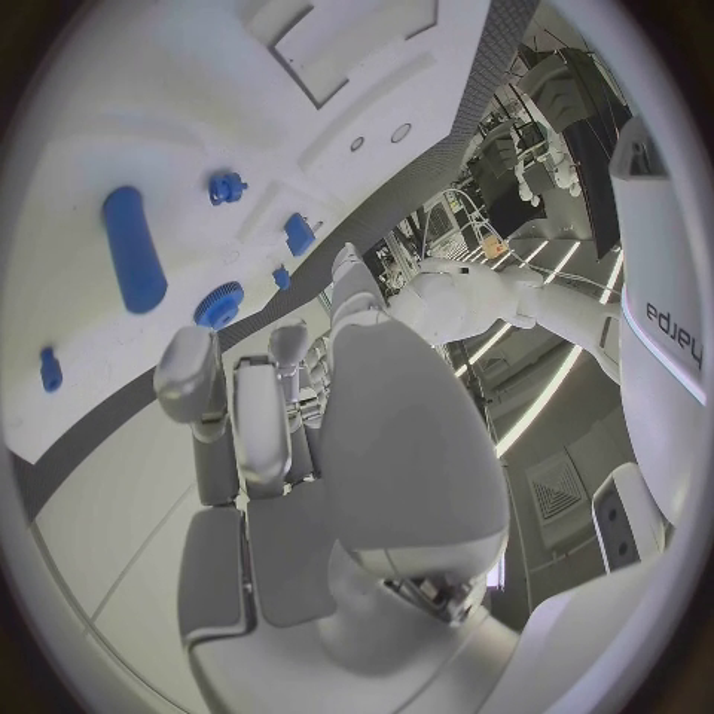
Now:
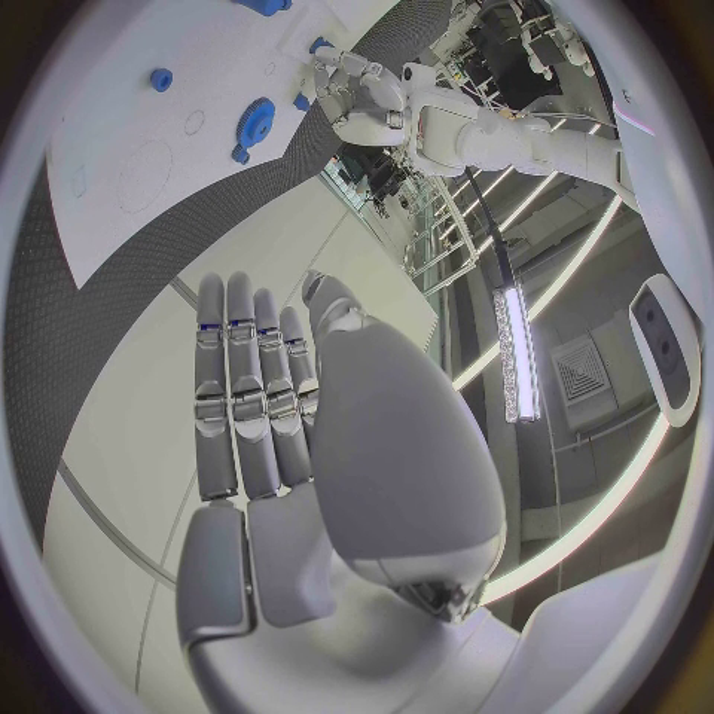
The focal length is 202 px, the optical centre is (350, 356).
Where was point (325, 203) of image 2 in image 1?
[311, 318]
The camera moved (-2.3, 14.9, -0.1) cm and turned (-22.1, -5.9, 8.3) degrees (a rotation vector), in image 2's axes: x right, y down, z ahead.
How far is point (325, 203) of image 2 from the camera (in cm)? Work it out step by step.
Same point in image 1: (311, 318)
Lens distortion: too large to triangulate
Estimated depth ≈ 118.2 cm
